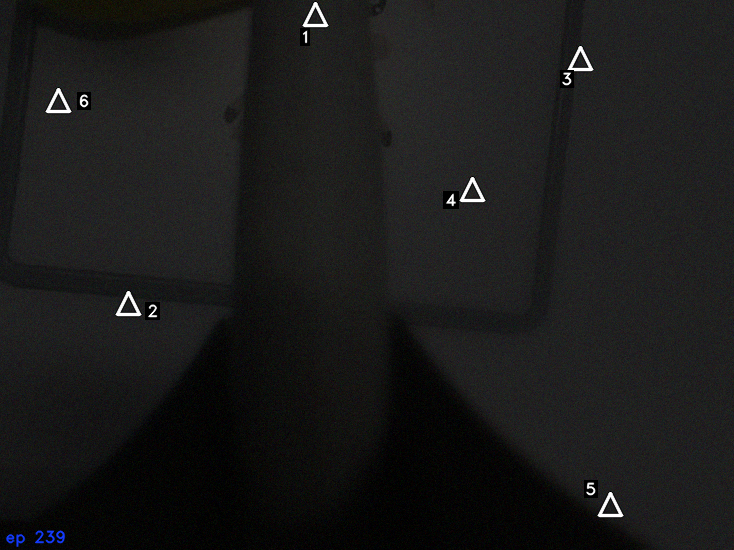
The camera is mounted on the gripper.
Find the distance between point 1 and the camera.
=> Maybe 8.9 centimeters.
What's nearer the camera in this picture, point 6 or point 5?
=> Point 6 is nearer the lens.
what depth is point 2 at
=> The camera is 29.4 centimeters from point 2.
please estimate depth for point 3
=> 32.5 centimeters or so.
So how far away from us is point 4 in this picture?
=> It's about 31.5 centimeters away.
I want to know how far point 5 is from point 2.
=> Roughly 21.9 centimeters in a straight line.
